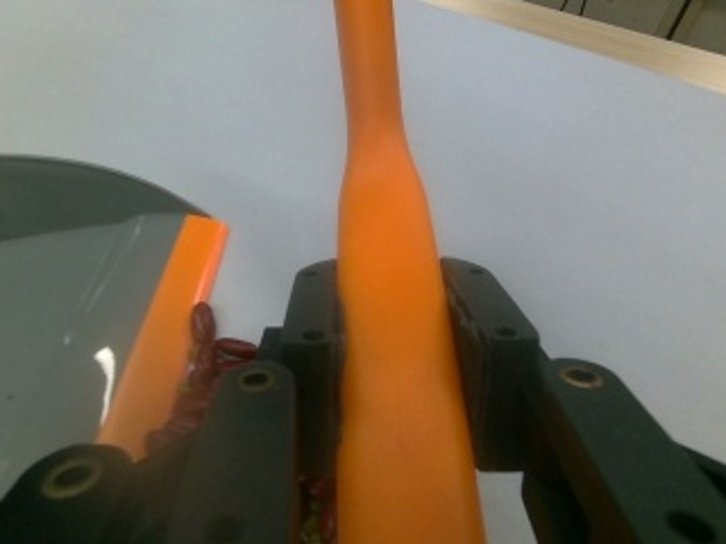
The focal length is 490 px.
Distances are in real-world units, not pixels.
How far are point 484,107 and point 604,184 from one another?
0.244 feet

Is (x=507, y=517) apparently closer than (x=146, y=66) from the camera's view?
Yes

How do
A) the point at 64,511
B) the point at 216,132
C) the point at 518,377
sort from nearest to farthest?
the point at 64,511, the point at 518,377, the point at 216,132

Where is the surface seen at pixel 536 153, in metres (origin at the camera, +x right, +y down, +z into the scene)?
(0.083, -0.057, 0.238)

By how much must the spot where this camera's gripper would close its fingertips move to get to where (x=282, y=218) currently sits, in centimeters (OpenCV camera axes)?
(-3.8, -2.8, 9.0)

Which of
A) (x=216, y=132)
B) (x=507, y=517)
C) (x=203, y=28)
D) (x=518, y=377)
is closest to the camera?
(x=518, y=377)

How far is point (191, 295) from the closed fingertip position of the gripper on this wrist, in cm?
9.1

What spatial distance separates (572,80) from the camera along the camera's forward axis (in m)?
0.281

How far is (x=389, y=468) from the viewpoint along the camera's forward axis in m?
0.074

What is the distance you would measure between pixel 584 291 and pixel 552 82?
5.91 inches

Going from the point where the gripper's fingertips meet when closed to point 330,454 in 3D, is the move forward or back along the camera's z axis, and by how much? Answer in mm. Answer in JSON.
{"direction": "back", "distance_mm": 34}

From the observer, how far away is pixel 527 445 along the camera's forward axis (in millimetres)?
76

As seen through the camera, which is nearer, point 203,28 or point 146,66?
point 146,66

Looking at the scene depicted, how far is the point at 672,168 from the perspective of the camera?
234mm

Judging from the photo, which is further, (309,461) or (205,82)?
(205,82)

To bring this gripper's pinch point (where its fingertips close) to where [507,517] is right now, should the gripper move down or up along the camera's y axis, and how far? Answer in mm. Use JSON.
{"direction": "down", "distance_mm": 57}

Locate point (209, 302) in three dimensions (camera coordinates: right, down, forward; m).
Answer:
(-0.055, 0.011, 0.174)

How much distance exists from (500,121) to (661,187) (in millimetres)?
80

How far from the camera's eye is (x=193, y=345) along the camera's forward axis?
0.534 ft

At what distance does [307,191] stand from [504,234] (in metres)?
0.085

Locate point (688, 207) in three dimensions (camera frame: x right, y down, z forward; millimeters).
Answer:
(141, -28, 217)

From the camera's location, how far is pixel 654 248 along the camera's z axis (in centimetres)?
20.1

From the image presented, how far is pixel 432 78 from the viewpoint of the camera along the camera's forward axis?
0.911ft

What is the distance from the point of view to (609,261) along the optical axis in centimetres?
19.5

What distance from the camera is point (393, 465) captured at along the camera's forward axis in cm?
7.4

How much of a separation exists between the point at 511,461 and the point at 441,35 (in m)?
0.295

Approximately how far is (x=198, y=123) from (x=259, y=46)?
0.276ft
